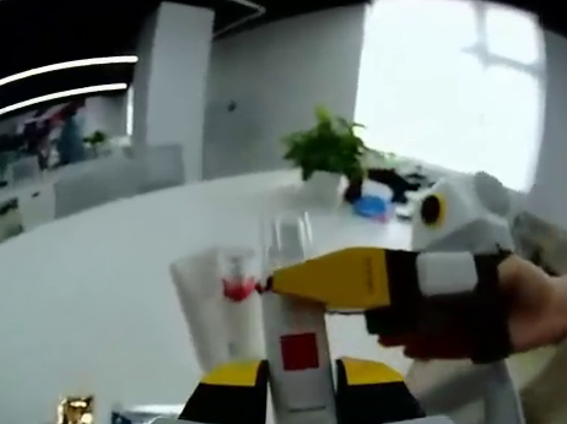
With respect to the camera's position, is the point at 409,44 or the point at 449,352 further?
the point at 409,44

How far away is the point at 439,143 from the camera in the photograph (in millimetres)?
1855

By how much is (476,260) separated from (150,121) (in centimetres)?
275.4

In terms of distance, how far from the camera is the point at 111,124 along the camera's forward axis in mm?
4188

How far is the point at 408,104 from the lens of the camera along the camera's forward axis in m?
1.934

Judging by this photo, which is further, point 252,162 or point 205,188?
point 252,162

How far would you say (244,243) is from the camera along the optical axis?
2.192ft

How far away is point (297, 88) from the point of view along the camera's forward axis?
2511 mm

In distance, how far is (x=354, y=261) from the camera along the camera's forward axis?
0.105 meters

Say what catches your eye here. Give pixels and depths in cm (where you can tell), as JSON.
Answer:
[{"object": "white round tabletop", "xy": [70, 303], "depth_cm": 36.8}, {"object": "gold-capped vial", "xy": [74, 419]}, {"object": "red-collared pump bottle", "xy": [237, 297], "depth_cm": 27.3}, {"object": "white squeeze tube", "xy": [303, 413], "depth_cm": 8.1}]

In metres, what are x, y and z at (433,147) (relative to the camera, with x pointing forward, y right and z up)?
(1.896, 1.250, 0.585)

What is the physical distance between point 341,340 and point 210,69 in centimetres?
368.8

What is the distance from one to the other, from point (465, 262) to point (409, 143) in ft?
7.373

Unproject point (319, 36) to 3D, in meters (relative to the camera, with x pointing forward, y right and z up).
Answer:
(2.201, 0.345, 1.817)

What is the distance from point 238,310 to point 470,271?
24.1cm

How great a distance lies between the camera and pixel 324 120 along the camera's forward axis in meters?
1.037

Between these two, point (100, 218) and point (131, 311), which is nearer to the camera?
point (131, 311)

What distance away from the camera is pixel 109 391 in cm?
22.5
